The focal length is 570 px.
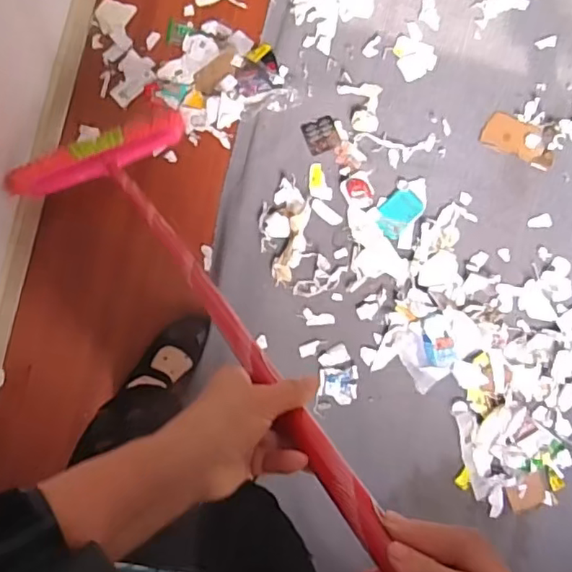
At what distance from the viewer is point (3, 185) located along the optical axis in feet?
3.562

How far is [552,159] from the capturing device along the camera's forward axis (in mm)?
1352

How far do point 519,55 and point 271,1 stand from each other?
0.601 meters

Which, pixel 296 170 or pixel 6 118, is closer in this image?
pixel 6 118

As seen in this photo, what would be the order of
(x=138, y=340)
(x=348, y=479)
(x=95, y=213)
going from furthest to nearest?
(x=138, y=340) > (x=95, y=213) > (x=348, y=479)

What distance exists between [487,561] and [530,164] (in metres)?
1.224

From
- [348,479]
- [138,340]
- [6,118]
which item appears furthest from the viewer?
[138,340]

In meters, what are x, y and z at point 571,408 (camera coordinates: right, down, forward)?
(0.668, 0.285, 1.353)

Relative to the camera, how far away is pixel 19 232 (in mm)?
1183

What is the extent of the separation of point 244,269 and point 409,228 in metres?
0.390

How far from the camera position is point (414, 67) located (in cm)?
131.4

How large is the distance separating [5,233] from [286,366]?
2.110ft

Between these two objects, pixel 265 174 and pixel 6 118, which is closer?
pixel 6 118

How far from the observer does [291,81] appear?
1.281m

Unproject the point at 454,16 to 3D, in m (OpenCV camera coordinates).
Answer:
(0.393, -0.630, 1.316)

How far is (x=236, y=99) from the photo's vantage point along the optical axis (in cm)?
125.8

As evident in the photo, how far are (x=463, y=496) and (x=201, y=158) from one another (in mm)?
973

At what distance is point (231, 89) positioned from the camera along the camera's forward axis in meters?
1.254

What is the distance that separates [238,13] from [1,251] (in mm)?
727

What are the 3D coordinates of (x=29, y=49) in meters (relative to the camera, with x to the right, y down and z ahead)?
(-0.474, -0.439, 1.051)

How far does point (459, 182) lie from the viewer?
1341 millimetres

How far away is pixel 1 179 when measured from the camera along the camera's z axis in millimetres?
1077

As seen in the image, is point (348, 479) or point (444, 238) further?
point (444, 238)
